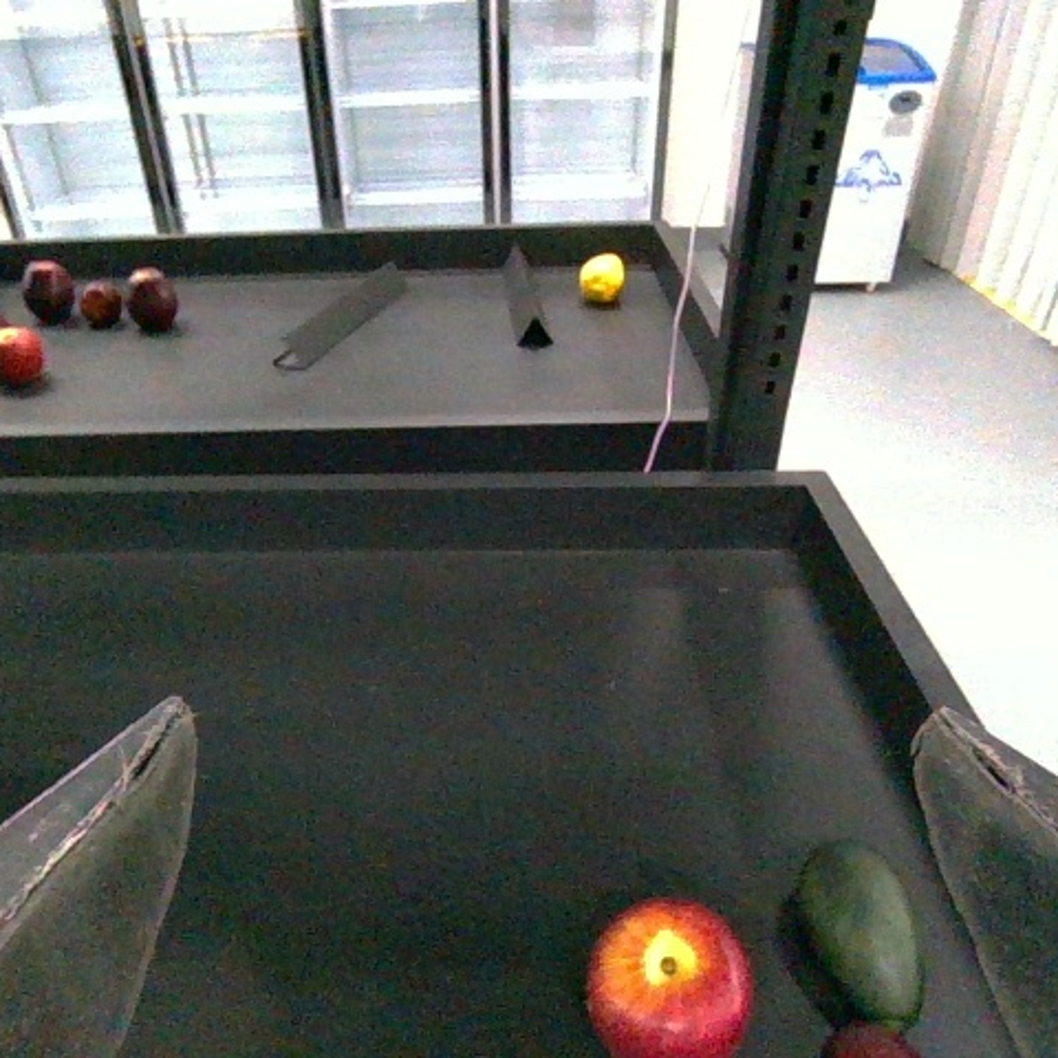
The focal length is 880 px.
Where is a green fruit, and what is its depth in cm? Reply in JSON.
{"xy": [858, 924], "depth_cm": 45.6}
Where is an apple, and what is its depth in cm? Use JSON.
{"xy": [671, 981], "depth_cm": 41.3}
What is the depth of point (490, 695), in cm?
67.3
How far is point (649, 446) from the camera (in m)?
0.910
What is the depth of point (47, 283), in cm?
140.0
